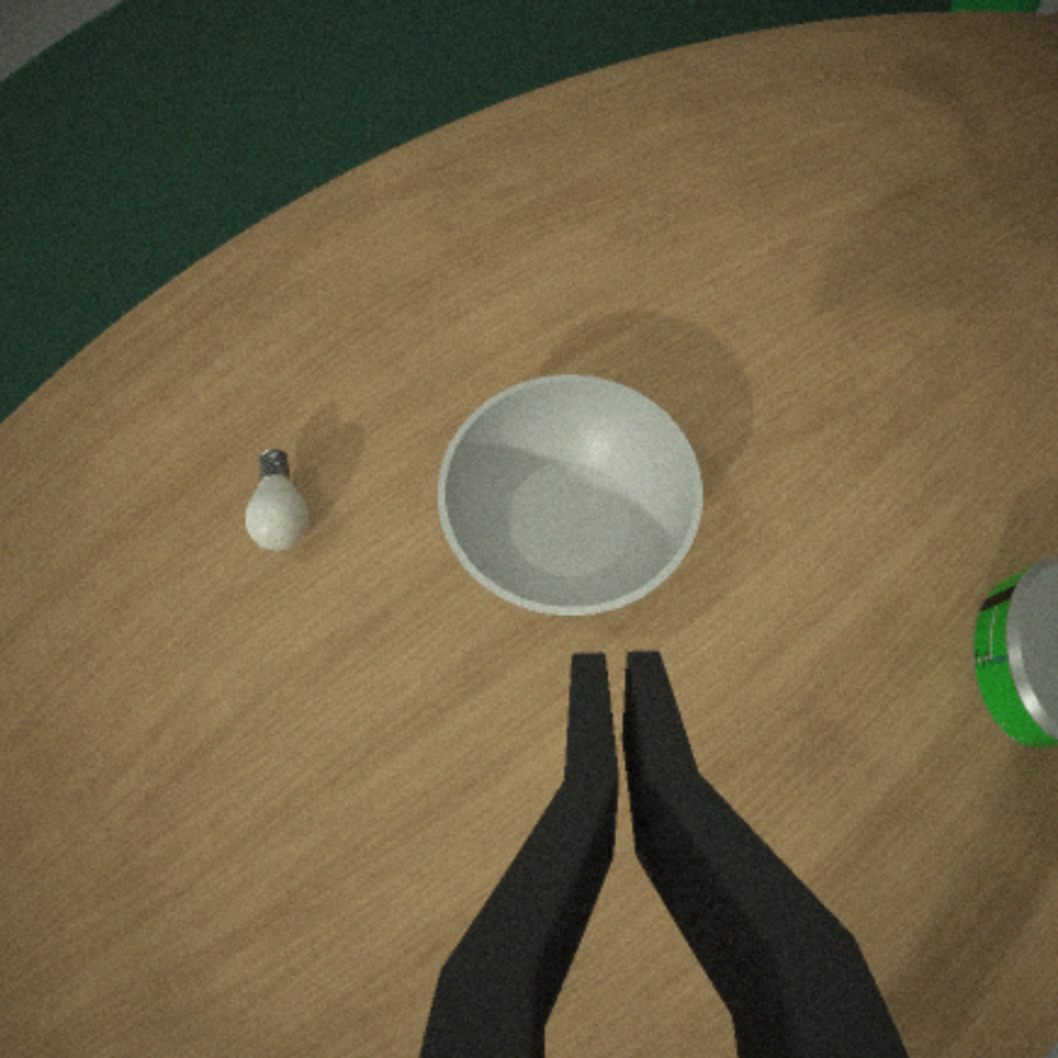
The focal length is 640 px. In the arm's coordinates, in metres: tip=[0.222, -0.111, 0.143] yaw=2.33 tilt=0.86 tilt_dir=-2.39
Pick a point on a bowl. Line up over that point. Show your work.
Bowl: pixel (570, 494)
Going straight down, the gripper lands at: (587, 733)
Offset right in the image ≈ -0.003 m
Offset up in the image ≈ 0.098 m
Image right, in the arm's axes = (cos(yaw), sin(yaw)) = (cos(2.33), sin(2.33)) = (-0.688, 0.725)
Image up, in the arm's axes = (-sin(yaw), cos(yaw)) = (-0.725, -0.688)
Move = offset right * image right + offset up * image up = -0.003 * (-0.688, 0.725) + 0.098 * (-0.725, -0.688) = (-0.069, -0.070) m
New position = tip + move = (0.222, -0.111) + (-0.069, -0.070) = (0.153, -0.181) m
Length of the move = sqrt((-0.069)^2 + (-0.070)^2) = 0.098 m
Lined up before the move (within 0.02 m)? 0.098 >= 0.02, so no
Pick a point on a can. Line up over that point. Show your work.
Can: pixel (1051, 655)
Going straight down, the gripper lands at: (587, 733)
Offset right in the image ≈ 0.200 m
Offset up in the image ≈ 0.012 m
Image right, in the arm's axes = (cos(yaw), sin(yaw)) = (cos(2.33), sin(2.33)) = (-0.688, 0.725)
Image up, in the arm's axes = (-sin(yaw), cos(yaw)) = (-0.725, -0.688)
Move = offset right * image right + offset up * image up = 0.200 * (-0.688, 0.725) + 0.012 * (-0.725, -0.688) = (-0.146, 0.137) m
New position = tip + move = (0.222, -0.111) + (-0.146, 0.137) = (0.076, 0.026) m
Length of the move = sqrt((-0.146)^2 + 0.137^2) = 0.200 m
Lined up before the move (within 0.02 m)? 0.200 >= 0.02, so no
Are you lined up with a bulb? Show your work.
Bulb: pixel (276, 504)
Going straight down, the gripper lands at: (587, 733)
Offset right in the image ≈ -0.123 m
Offset up in the image ≈ 0.090 m
Image right, in the arm's axes = (cos(yaw), sin(yaw)) = (cos(2.33), sin(2.33)) = (-0.688, 0.725)
Image up, in the arm's axes = (-sin(yaw), cos(yaw)) = (-0.725, -0.688)
Move = offset right * image right + offset up * image up = -0.123 * (-0.688, 0.725) + 0.090 * (-0.725, -0.688) = (0.019, -0.151) m
New position = tip + move = (0.222, -0.111) + (0.019, -0.151) = (0.241, -0.262) m
Length of the move = sqrt(0.019^2 + (-0.151)^2) = 0.152 m
Lined up (within 0.02 m)? 0.152 >= 0.02, so no
